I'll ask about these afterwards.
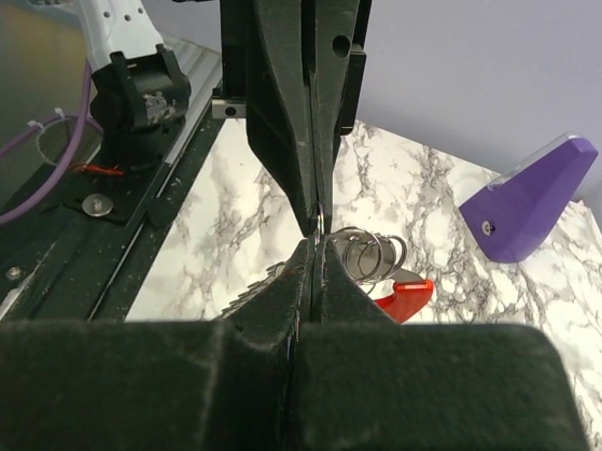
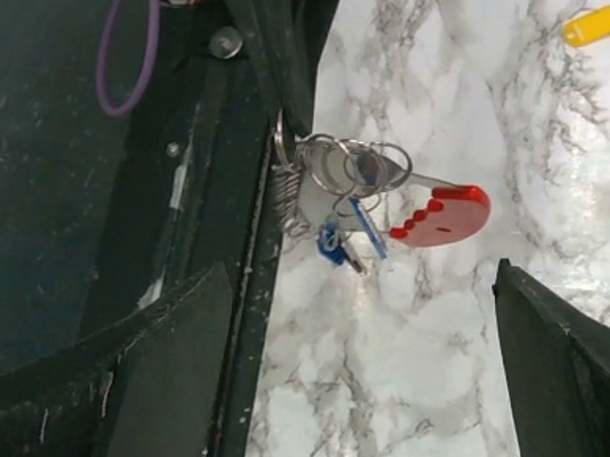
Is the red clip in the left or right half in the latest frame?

right

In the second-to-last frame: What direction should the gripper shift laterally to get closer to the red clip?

right

